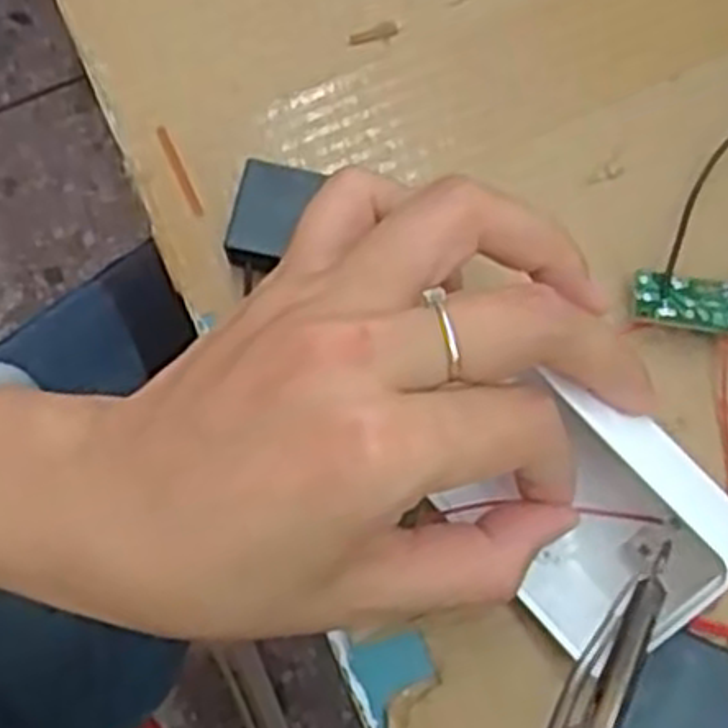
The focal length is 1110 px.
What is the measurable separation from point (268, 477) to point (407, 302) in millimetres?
50

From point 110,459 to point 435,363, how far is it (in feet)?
0.256

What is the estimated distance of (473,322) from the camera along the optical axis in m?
0.242

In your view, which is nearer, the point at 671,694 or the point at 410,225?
the point at 410,225

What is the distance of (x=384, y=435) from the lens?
226 millimetres

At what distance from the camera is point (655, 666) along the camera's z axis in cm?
28.5

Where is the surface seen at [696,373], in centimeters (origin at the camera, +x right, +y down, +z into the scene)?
(9.7, 0.3, 32.2)

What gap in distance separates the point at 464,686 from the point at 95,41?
0.750ft

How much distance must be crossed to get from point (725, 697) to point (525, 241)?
0.131 metres

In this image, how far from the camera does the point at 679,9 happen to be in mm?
354

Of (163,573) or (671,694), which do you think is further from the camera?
(671,694)

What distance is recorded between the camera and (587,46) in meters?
0.352

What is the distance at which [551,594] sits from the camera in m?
0.300

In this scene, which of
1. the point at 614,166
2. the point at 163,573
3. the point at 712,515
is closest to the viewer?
the point at 163,573

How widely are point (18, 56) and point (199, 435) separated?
3.524ft

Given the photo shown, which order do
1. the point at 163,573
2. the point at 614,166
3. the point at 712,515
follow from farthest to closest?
1. the point at 614,166
2. the point at 712,515
3. the point at 163,573

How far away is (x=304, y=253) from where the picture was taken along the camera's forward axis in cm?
26.2

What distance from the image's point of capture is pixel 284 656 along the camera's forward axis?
41.09 inches

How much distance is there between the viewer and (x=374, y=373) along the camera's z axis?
0.760ft

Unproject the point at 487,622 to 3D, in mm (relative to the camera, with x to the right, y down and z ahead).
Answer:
(35, 72, 309)

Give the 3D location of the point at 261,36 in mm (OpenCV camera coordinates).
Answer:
(-33, -104, 355)

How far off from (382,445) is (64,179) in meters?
1.022

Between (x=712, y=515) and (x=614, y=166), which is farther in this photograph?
(x=614, y=166)
